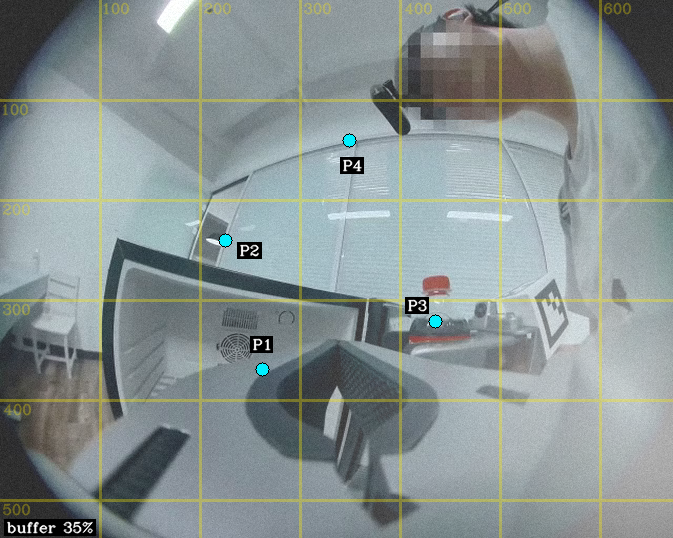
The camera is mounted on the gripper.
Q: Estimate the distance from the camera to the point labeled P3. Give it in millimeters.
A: 126
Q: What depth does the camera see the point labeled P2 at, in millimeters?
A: 1221
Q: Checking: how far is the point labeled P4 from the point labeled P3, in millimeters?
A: 1342
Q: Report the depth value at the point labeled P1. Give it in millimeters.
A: 51
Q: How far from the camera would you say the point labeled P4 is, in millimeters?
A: 1011
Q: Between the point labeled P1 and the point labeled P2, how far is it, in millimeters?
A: 1532
